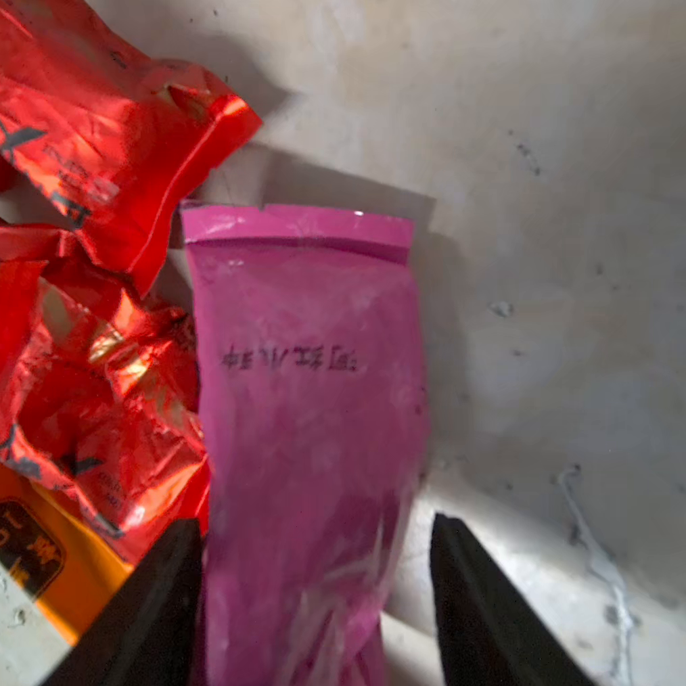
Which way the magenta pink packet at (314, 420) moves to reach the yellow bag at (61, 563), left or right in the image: left.
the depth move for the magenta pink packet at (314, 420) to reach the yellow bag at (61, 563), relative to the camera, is farther
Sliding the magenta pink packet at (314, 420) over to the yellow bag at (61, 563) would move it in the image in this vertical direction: down.
